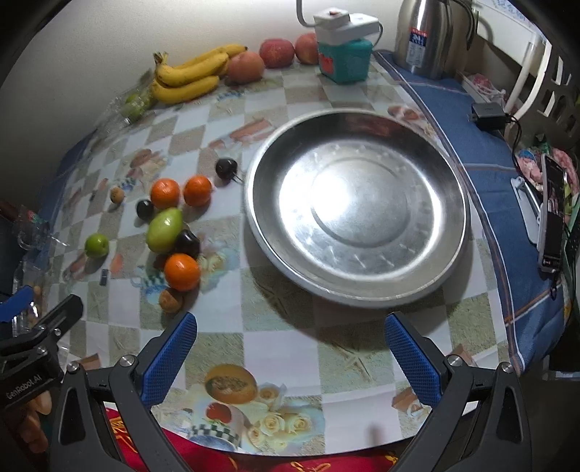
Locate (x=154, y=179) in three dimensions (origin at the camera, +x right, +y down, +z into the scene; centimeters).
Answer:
(-19.9, -10.4, 27.6)

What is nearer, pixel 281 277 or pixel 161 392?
pixel 161 392

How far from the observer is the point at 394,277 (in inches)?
7.46

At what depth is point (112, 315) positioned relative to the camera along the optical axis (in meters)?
0.213

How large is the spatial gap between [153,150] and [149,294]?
0.248 metres

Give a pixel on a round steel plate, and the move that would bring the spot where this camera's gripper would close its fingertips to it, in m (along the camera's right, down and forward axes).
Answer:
(428, 275), offset (0.120, -0.014, 0.036)

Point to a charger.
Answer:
(488, 113)

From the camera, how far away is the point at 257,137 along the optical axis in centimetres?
27.1

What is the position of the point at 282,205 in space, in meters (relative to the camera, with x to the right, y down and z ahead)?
(-0.007, -0.046, 0.228)

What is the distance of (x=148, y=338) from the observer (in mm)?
199

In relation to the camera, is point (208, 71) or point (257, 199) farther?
point (208, 71)

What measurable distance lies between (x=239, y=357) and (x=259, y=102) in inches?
13.94

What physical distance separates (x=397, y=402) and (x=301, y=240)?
182 mm

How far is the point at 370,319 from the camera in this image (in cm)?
18.2

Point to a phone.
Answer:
(553, 214)

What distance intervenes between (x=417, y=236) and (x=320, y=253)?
10.4 cm

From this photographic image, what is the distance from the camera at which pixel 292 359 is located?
177 millimetres

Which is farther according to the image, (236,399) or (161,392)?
(236,399)

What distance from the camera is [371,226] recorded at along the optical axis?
0.211 m

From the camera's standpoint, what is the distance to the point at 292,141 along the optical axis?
23.8 centimetres
